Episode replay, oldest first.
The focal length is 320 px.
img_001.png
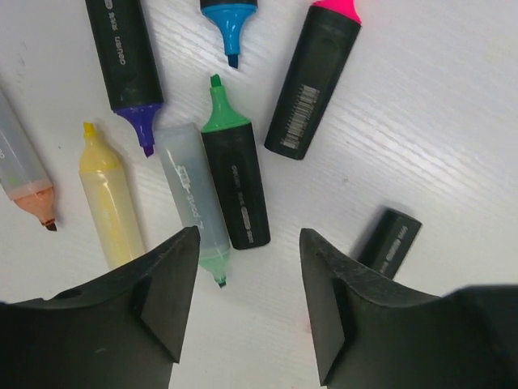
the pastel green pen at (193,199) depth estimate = 18cm
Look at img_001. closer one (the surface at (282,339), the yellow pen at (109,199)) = the yellow pen at (109,199)
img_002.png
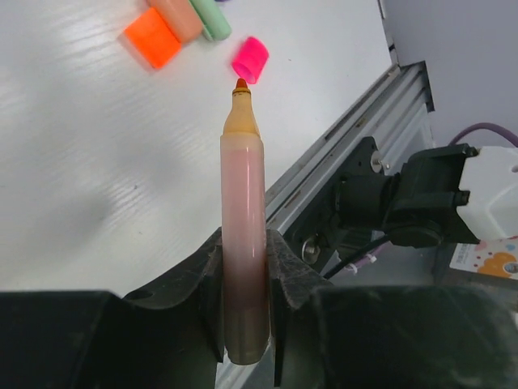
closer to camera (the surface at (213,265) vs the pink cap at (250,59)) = the surface at (213,265)
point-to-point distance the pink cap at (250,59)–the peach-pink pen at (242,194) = 19cm
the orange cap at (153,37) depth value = 21cm
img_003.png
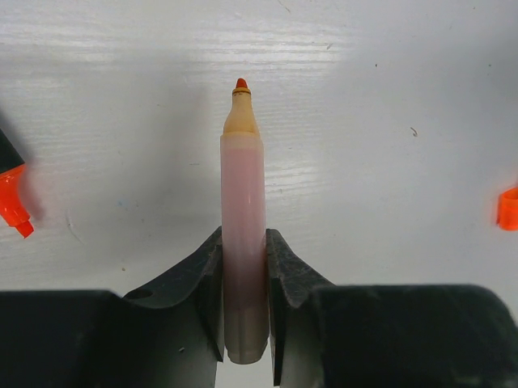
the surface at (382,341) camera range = 3cm
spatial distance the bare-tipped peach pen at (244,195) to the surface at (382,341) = 8cm
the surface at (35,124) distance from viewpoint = 13cm
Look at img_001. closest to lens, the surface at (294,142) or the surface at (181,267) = the surface at (181,267)
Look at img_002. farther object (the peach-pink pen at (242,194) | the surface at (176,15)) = the surface at (176,15)
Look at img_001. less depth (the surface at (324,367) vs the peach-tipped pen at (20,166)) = the surface at (324,367)
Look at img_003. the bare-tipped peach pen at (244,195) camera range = 11cm
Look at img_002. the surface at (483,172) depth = 24cm
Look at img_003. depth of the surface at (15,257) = 14cm
